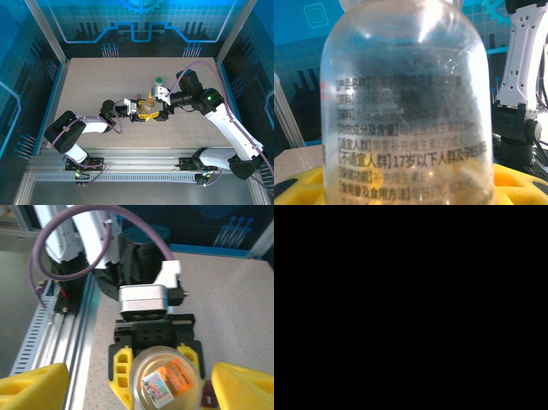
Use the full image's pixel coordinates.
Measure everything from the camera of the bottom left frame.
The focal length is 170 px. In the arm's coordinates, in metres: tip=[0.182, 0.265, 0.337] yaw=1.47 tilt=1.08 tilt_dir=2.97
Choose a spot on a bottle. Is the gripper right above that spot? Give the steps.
Bottle: pixel (164, 380)
Going straight down, the gripper lands at: (136, 378)
Gap right in the image ≈ 0.016 m
Gap up in the image ≈ -0.002 m
Image right, in the arm's axes = (cos(yaw), sin(yaw)) = (cos(1.47), sin(1.47)) = (0.101, 0.995)
Image up, in the arm's axes = (-sin(yaw), cos(yaw)) = (-0.995, 0.101)
Move = gap right * image right + gap up * image up = 0.016 * (0.101, 0.995) + (-0.002) * (-0.995, 0.101) = (0.004, 0.016) m
Goal = tip + move = (0.182, 0.265) + (0.004, 0.016) = (0.186, 0.281) m
Length of the move = sqrt(0.004^2 + 0.016^2) = 0.016 m
Lined up (within 0.02 m)? 0.016 < 0.02, so yes
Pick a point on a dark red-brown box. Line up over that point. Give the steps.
Dark red-brown box: pixel (208, 396)
Going straight down, the gripper lands at: (136, 378)
Gap right in the image ≈ 0.195 m
Gap up in the image ≈ 0.032 m, ignoring height (the point only appears below the landing spot because of the viewpoint)
Image right, in the arm's axes = (cos(yaw), sin(yaw)) = (cos(1.47), sin(1.47)) = (0.101, 0.995)
Image up, in the arm's axes = (-sin(yaw), cos(yaw)) = (-0.995, 0.101)
Move = gap right * image right + gap up * image up = 0.195 * (0.101, 0.995) + 0.032 * (-0.995, 0.101) = (-0.012, 0.197) m
Goal = tip + move = (0.182, 0.265) + (-0.012, 0.197) = (0.170, 0.462) m
Length of the move = sqrt((-0.012)^2 + 0.197^2) = 0.197 m
Lined up already (within 0.02 m)? 0.197 >= 0.02, so no
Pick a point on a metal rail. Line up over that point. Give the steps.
Metal rail: pixel (64, 333)
Going straight down, the gripper lands at: (136, 378)
Gap right in the image ≈ -0.161 m
Gap up in the image ≈ 0.181 m
Image right, in the arm's axes = (cos(yaw), sin(yaw)) = (cos(1.47), sin(1.47)) = (0.101, 0.995)
Image up, in the arm's axes = (-sin(yaw), cos(yaw)) = (-0.995, 0.101)
Move = gap right * image right + gap up * image up = -0.161 * (0.101, 0.995) + 0.181 * (-0.995, 0.101) = (-0.196, -0.142) m
Goal = tip + move = (0.182, 0.265) + (-0.196, -0.142) = (-0.014, 0.123) m
Length of the move = sqrt((-0.196)^2 + (-0.142)^2) = 0.242 m
Lined up already (within 0.02 m)? 0.242 >= 0.02, so no
